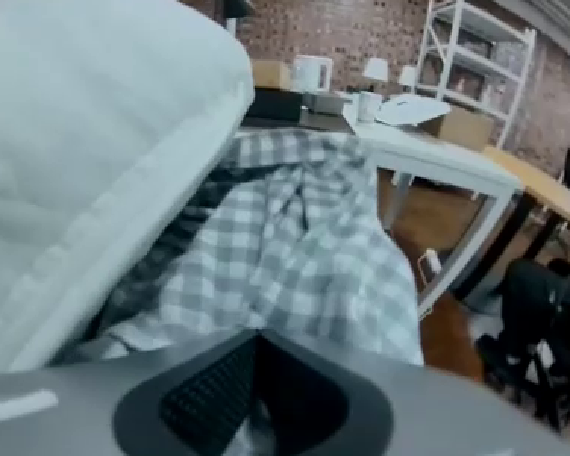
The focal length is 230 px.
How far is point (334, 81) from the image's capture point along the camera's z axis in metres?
2.33

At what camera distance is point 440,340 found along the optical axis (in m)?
0.97

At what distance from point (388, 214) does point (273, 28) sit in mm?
2326

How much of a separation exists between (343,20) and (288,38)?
0.63 metres

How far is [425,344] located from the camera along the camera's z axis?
0.95 m

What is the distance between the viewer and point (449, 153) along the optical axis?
24.02 inches

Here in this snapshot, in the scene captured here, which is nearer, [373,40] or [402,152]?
[402,152]

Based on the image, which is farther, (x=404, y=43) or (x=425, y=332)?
(x=404, y=43)

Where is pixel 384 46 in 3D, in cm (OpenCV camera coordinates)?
(113.8, -196.7, 202.2)

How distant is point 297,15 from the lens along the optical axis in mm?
1934

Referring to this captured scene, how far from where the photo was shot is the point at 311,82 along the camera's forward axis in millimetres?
1039

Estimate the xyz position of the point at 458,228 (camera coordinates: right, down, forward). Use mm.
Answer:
(1535, 9, 1796)

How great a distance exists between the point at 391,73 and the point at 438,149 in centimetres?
228.3

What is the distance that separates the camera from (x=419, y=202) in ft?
6.74

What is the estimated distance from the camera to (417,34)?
1874 millimetres

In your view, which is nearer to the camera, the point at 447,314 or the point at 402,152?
the point at 402,152

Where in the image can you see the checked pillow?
(302, 252)
